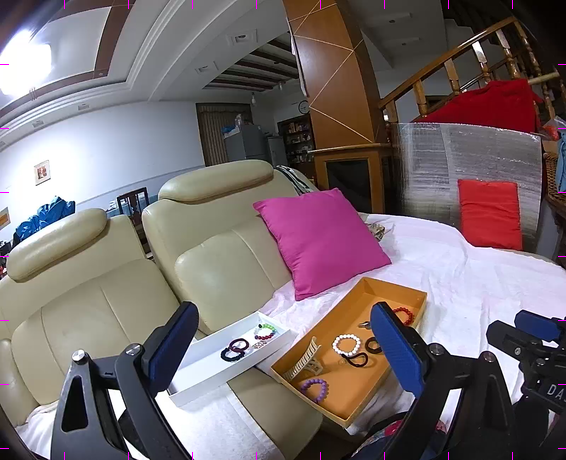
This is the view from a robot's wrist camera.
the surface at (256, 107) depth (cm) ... 497
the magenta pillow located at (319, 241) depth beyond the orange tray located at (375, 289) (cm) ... 11
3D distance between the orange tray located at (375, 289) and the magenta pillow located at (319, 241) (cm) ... 23
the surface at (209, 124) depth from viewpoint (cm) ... 406
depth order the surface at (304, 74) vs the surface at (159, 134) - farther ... surface at (159, 134)
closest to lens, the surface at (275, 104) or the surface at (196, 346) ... surface at (196, 346)
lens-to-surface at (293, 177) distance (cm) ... 114
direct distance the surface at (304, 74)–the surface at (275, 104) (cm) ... 494
